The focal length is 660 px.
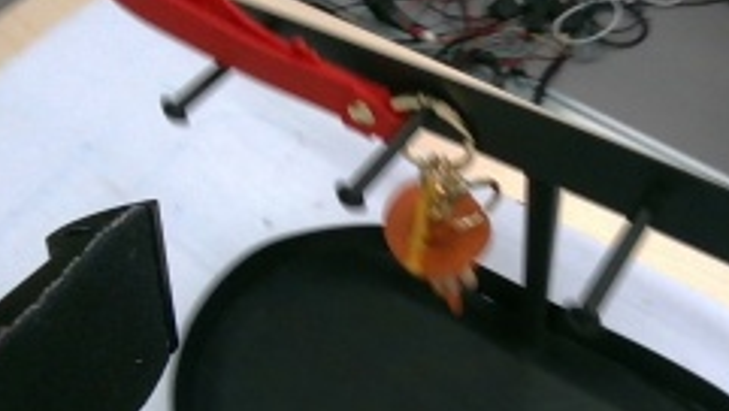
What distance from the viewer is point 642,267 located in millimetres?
344

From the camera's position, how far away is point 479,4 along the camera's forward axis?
1458 mm

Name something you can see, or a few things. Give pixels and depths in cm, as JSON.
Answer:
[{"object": "strap", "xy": [225, 19], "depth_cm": 19.7}]

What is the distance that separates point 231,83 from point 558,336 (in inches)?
11.21

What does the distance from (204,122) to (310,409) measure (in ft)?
0.71

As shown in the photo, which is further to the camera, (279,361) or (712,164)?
(712,164)

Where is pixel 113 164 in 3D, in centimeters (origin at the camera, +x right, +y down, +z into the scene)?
(-16.4, -2.7, 44.3)

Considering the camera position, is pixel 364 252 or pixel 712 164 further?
pixel 712 164

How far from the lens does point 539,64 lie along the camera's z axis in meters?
1.30

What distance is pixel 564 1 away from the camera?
4.582 feet

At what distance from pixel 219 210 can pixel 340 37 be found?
0.24 meters

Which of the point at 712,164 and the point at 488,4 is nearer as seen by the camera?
the point at 712,164

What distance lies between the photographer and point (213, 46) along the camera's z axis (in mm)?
202

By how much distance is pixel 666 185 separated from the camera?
15.4cm

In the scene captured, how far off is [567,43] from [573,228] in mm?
1056

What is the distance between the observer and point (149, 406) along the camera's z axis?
1.131 feet

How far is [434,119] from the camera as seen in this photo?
183 millimetres

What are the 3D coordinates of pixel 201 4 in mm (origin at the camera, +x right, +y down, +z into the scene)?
(-49, -61, 202)
